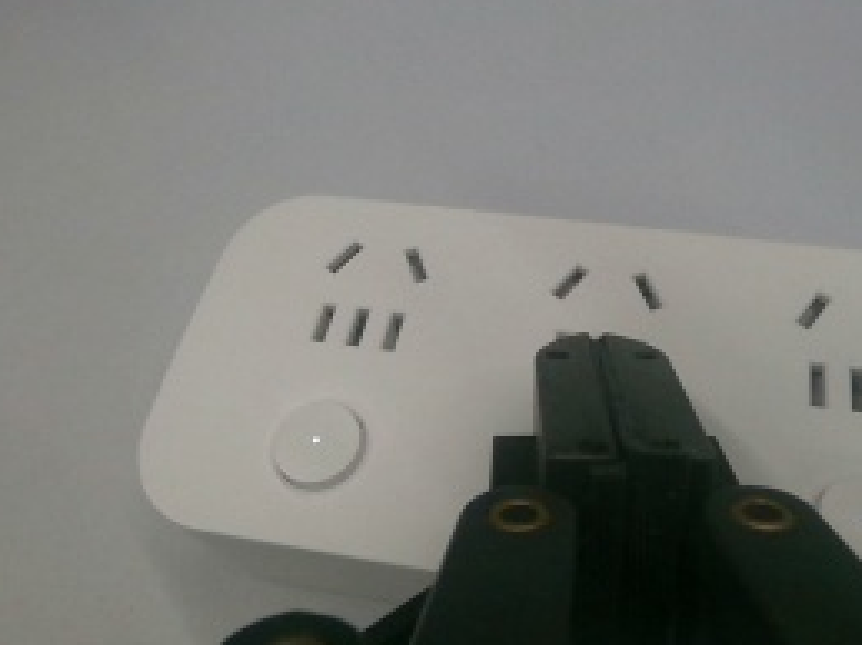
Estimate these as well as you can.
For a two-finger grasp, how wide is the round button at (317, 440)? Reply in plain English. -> The round button at (317, 440) is approximately 1.5 centimeters in width.
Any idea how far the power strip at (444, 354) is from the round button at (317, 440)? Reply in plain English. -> The 3D distance between the power strip at (444, 354) and the round button at (317, 440) comes to 2.6 centimeters.
